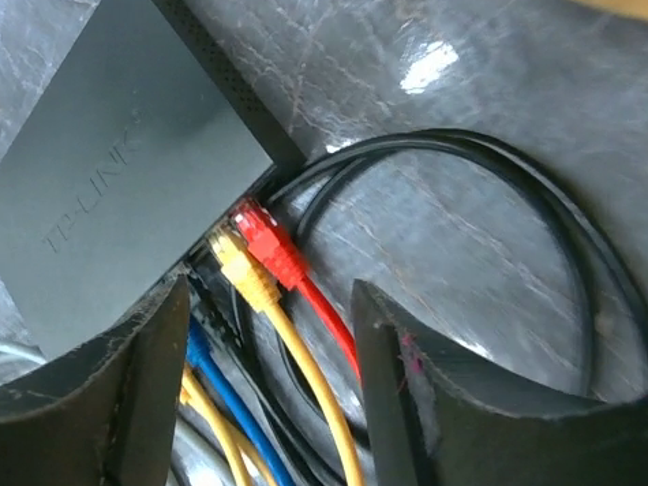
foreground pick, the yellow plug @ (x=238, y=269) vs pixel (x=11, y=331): The yellow plug @ (x=238, y=269).
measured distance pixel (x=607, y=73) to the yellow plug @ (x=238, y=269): 0.134 m.
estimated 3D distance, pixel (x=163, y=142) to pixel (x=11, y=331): 0.181 m.
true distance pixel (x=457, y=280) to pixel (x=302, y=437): 0.090 m.
